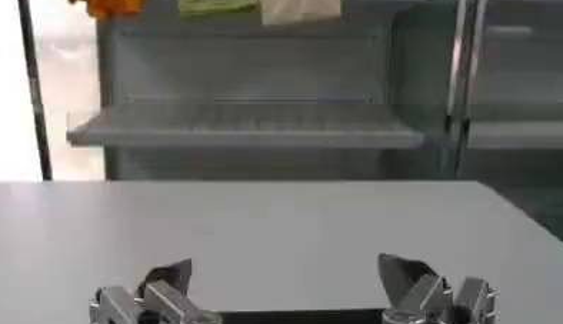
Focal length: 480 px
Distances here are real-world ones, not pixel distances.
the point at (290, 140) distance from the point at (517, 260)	77.5 cm
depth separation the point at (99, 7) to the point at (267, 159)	47.4 cm
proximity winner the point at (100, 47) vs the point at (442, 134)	the point at (442, 134)
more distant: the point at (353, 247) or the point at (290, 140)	the point at (290, 140)
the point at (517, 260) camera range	46.4 cm
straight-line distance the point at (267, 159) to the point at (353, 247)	109.6 cm
